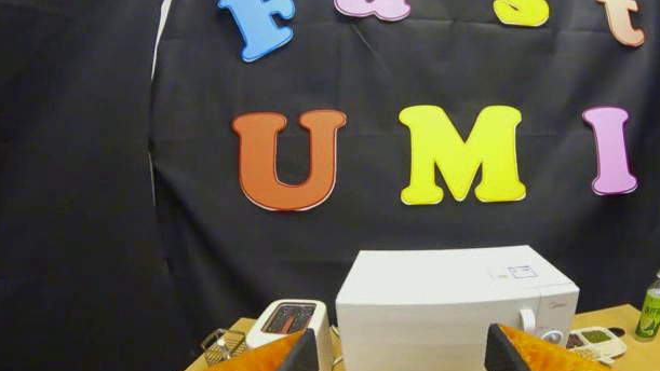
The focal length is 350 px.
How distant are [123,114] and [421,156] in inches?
34.41

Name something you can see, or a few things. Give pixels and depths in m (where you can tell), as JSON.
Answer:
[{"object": "white microwave oven", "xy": [454, 317], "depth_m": 0.486}, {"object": "white toaster", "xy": [292, 326]}, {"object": "green bottle", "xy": [654, 306], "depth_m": 0.459}, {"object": "small wire rack", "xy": [218, 345]}]

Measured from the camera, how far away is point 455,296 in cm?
49.6

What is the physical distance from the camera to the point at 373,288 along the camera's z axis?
563mm

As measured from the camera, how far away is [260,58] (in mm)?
964

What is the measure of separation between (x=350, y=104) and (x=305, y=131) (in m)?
0.152

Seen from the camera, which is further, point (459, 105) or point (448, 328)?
point (459, 105)

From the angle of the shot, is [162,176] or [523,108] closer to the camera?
[523,108]

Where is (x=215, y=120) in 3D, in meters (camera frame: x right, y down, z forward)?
(-0.346, -0.214, 0.971)

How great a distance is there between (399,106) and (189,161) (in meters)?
0.632

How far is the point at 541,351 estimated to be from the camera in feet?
0.317

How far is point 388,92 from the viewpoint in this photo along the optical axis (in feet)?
3.033

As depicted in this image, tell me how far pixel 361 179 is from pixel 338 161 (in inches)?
3.33

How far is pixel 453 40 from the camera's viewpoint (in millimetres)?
882

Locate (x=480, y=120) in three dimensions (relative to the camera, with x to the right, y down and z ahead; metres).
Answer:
(0.414, -0.212, 0.883)

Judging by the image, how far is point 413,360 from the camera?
518mm

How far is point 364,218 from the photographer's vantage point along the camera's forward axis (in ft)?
3.067

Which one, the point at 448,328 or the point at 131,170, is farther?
the point at 131,170
